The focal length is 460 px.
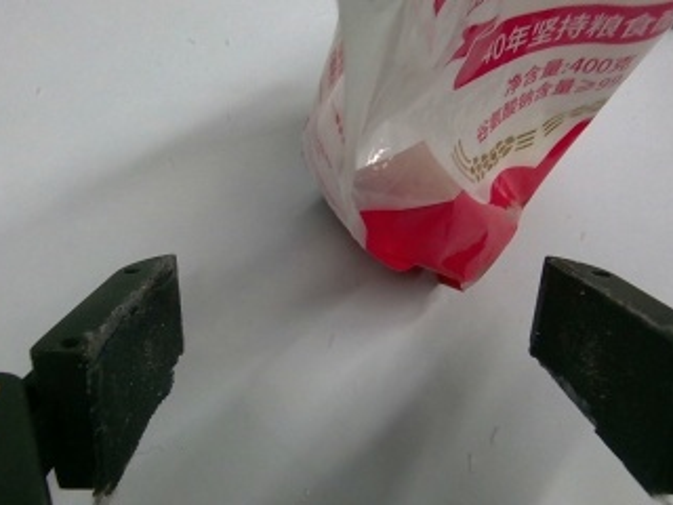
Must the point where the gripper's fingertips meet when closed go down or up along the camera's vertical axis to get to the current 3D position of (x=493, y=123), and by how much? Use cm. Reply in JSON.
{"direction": "up", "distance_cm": 3.9}

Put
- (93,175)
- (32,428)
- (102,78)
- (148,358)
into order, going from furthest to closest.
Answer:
(102,78) → (93,175) → (148,358) → (32,428)

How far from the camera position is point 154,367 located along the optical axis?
0.08 metres

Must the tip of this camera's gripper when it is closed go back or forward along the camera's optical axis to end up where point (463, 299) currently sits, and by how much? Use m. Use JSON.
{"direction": "forward", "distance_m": 0.037}

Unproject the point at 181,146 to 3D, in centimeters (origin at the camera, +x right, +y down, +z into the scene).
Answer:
(-6.1, -4.2, 17.7)

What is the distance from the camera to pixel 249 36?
8.78 inches

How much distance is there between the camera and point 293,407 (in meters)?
0.13

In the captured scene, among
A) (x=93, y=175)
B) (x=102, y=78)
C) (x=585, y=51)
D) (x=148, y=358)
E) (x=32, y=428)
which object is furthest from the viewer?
(x=102, y=78)

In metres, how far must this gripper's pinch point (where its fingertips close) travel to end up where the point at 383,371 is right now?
0.04

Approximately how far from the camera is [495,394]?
13.4 centimetres

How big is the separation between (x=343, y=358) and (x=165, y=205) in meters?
0.08

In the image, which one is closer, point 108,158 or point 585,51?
point 585,51

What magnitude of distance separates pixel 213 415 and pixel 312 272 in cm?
5.3

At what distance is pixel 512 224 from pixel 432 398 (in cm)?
5.4

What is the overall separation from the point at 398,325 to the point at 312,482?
5.2 cm

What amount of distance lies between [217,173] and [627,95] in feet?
0.64

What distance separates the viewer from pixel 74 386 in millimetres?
63

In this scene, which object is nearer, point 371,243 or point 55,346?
point 55,346

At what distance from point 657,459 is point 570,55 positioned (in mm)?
84

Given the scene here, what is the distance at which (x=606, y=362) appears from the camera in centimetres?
8.0

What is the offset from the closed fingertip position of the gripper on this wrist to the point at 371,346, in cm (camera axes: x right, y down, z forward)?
(0.6, 2.1, 2.5)

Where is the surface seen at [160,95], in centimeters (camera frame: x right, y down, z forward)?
(-7.6, -6.8, 19.4)

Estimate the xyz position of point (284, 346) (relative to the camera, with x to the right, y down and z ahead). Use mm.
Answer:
(-15, 28, 135)

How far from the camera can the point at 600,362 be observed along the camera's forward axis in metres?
0.08

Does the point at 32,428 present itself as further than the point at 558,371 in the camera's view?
No

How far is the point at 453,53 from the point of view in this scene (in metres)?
0.09

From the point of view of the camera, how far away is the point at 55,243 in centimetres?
14.8
